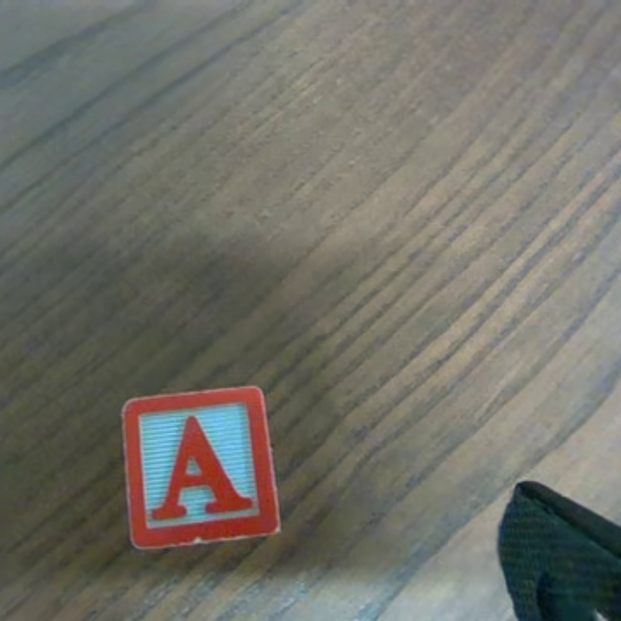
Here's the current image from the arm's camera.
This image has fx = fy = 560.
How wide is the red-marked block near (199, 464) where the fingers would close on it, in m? 0.030 meters.
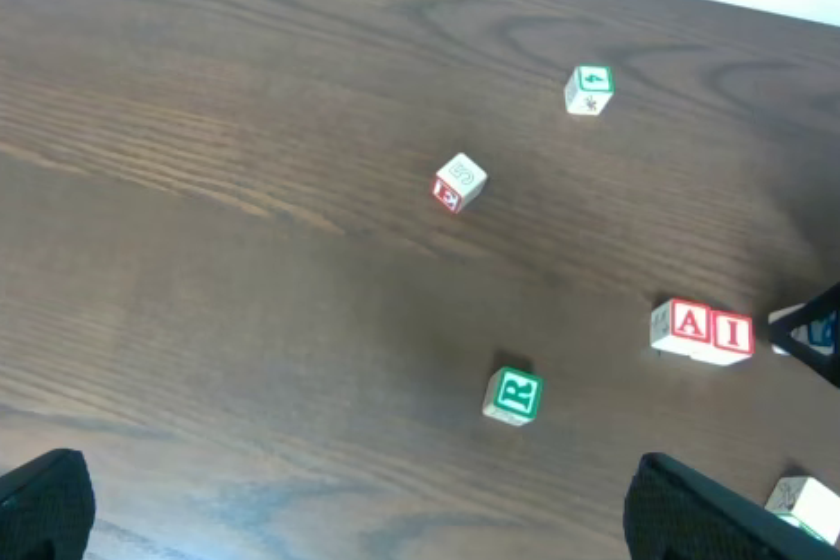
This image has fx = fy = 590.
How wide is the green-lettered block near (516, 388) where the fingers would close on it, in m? 0.035 meters.
